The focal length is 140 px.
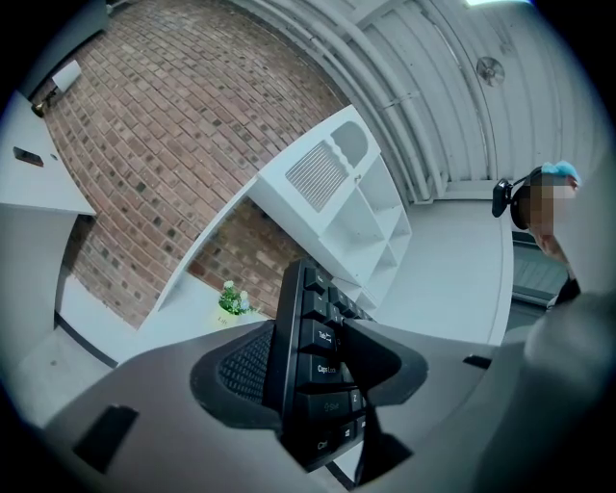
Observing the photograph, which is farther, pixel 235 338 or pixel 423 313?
pixel 423 313

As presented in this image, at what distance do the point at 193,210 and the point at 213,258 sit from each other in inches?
9.45

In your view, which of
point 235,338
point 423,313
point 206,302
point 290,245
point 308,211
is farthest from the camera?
point 423,313

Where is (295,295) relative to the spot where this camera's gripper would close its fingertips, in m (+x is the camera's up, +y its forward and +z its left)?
(0.015, 0.002, 0.019)

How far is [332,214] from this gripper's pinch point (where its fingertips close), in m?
0.48

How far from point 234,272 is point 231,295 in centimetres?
19.9

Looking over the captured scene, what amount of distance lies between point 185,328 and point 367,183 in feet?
3.91

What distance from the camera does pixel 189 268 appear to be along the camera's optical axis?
0.56m

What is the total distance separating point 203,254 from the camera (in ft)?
1.94

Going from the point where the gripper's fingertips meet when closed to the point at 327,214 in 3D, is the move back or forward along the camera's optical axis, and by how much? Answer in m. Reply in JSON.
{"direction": "forward", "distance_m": 0.425}

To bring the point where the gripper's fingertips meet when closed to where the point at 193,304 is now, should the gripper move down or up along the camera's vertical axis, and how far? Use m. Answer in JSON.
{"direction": "down", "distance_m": 0.177}

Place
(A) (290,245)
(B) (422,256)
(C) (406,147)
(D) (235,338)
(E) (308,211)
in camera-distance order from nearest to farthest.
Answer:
(D) (235,338) → (E) (308,211) → (A) (290,245) → (C) (406,147) → (B) (422,256)

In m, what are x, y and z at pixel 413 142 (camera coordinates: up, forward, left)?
(1.002, 1.022, -0.997)

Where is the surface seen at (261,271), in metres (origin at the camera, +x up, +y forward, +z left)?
(-0.128, 0.753, 0.252)

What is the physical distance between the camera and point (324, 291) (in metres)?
0.12

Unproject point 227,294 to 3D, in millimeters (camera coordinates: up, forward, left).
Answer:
(-181, 505, 311)

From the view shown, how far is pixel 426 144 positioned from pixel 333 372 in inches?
61.19

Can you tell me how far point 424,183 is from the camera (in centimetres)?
113.3

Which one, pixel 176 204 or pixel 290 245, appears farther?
pixel 290 245

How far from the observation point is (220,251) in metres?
0.63

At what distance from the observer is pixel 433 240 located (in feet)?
3.89

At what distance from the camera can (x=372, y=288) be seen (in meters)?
0.97

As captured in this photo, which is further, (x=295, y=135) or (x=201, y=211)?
(x=295, y=135)

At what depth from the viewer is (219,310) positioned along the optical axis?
0.47 metres

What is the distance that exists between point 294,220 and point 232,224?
33.1 cm

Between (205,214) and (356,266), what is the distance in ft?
2.77

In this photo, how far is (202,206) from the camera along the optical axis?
1.853 feet
